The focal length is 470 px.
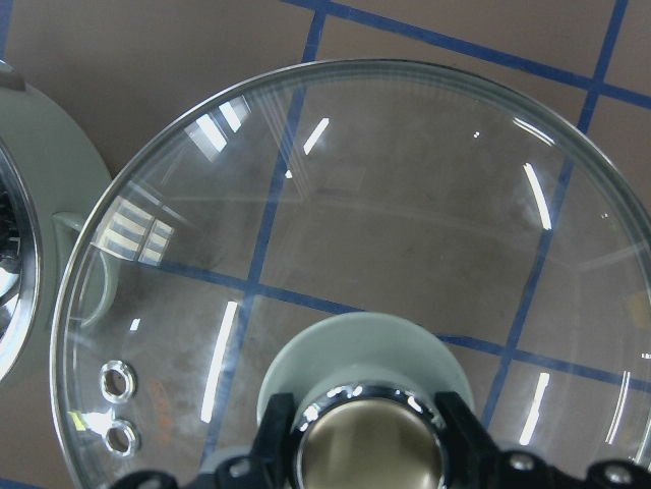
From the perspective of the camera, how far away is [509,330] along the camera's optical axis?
0.416 meters

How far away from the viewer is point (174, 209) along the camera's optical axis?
214 millimetres

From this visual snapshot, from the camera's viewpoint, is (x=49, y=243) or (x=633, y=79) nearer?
(x=49, y=243)

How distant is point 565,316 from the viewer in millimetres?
364

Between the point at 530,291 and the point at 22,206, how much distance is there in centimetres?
36.2

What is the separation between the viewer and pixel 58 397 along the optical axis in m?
0.191

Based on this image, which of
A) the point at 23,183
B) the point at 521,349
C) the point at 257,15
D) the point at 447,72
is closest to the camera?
the point at 447,72

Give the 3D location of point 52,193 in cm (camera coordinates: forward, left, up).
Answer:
(28.4, 16.9, 2.9)

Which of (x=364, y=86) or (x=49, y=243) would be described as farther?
(x=49, y=243)

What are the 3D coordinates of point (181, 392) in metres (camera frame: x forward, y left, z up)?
(0.225, 0.072, -0.072)

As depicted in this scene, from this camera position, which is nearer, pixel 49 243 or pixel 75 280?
pixel 75 280

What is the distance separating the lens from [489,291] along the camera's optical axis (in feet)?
1.308

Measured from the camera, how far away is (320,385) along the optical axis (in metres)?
0.140

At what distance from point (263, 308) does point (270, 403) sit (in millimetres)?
221

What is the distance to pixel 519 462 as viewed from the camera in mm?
106

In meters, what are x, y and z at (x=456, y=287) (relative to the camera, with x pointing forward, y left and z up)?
(0.397, -0.105, -0.039)

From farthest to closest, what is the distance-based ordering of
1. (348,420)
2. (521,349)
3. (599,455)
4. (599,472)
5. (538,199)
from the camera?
(521,349) → (599,455) → (538,199) → (348,420) → (599,472)

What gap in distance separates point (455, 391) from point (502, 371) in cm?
32.4

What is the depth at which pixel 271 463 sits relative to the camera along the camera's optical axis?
0.369ft

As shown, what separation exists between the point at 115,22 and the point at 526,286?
393 millimetres

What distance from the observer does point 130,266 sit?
0.211m

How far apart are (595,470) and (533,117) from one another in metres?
0.138

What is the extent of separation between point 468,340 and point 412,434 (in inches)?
13.33
